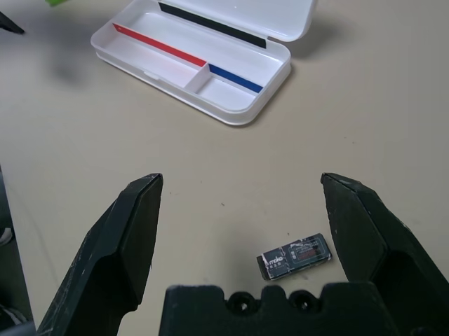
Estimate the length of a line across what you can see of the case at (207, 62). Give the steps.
Real size ≈ 17.9 cm
Endpoints: (108, 62), (290, 62)
Size in the image = 290 − 108 = 182 px
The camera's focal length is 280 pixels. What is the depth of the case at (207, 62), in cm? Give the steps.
Distance from the camera = focal length × real size ÷ size in the image = 280 × 17.9 ÷ 182 = 27.5 cm
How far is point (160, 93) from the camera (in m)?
0.256
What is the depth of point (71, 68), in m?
0.287
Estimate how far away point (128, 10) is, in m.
0.300
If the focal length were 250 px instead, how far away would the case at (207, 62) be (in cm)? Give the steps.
Distance from the camera = focal length × real size ÷ size in the image = 250 × 17.9 ÷ 182 = 24.6 cm
